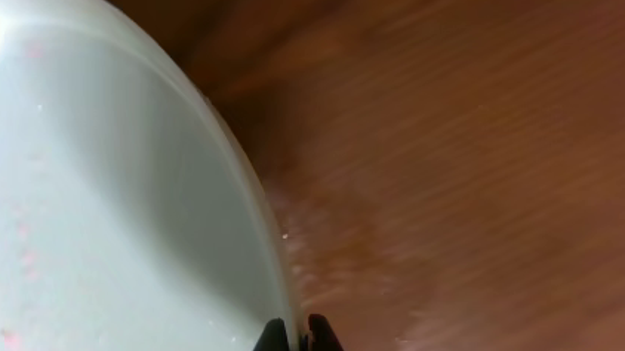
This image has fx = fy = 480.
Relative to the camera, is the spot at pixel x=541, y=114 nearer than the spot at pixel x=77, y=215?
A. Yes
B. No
B
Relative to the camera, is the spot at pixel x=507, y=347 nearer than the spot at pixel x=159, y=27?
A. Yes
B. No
B
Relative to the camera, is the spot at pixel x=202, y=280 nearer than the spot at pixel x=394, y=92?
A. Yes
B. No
A
